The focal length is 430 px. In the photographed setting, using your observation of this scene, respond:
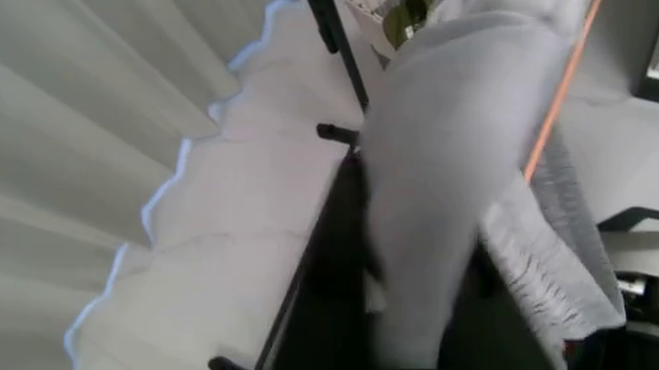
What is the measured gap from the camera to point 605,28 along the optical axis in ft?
4.117

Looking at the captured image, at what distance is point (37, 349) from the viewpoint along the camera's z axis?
3.920ft

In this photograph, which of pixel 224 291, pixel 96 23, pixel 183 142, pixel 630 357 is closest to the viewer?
pixel 630 357

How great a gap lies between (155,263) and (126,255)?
10.8 cm

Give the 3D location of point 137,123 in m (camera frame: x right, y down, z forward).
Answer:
(-0.550, -0.176, 1.253)

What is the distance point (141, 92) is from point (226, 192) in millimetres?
381

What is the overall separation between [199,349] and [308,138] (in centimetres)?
68.2

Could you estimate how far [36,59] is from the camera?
966 mm

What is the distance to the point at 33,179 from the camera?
3.445 feet

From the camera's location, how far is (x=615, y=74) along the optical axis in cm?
118.7

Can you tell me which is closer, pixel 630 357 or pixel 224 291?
pixel 630 357

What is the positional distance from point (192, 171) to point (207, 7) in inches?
20.40

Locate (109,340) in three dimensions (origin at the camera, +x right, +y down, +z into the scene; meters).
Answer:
(-0.632, 0.447, 1.270)

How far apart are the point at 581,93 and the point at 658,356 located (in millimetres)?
742

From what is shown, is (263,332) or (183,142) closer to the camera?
(263,332)

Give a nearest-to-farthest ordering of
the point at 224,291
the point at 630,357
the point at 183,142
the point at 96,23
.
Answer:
1. the point at 630,357
2. the point at 96,23
3. the point at 224,291
4. the point at 183,142

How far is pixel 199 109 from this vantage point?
1353 millimetres

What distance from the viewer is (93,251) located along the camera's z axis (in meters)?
1.278

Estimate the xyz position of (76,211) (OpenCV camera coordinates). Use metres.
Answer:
(-0.665, 0.069, 1.156)

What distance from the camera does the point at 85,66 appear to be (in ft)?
3.493

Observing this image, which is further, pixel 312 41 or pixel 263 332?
pixel 312 41

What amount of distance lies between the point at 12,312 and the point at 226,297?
1.734ft

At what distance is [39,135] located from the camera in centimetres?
103.6
